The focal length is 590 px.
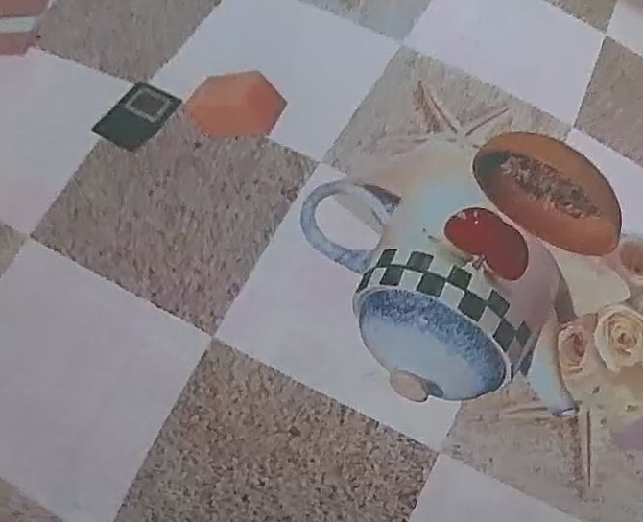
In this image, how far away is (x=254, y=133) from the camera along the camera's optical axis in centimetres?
17.9

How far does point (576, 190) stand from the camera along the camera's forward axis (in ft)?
0.59

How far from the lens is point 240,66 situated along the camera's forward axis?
19.1cm

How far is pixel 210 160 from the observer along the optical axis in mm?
175

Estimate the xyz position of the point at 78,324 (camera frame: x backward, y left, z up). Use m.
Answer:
(-0.151, 0.066, -0.015)

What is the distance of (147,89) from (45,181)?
45 millimetres

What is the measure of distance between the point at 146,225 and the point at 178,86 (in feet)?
0.17

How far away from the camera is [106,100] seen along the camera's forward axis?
182 millimetres

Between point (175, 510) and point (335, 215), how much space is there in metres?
0.09

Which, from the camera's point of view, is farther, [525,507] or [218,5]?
[218,5]

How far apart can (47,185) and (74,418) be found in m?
0.07

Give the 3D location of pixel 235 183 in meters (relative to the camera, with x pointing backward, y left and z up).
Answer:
(-0.172, 0.025, 0.023)

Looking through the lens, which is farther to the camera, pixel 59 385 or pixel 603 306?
pixel 603 306

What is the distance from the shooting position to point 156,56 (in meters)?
0.19

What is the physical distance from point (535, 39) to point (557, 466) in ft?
0.52

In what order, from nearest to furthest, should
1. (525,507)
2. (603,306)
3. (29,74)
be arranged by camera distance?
(525,507), (603,306), (29,74)

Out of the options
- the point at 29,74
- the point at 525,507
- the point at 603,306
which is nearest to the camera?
the point at 525,507

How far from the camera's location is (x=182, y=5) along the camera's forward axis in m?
0.20

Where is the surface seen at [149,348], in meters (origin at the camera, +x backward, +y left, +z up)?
(-0.149, 0.045, -0.022)

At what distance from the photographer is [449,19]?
8.15 inches

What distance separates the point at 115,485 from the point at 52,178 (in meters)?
0.09

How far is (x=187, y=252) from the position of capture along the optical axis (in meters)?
0.16

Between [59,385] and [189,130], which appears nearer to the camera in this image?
[59,385]
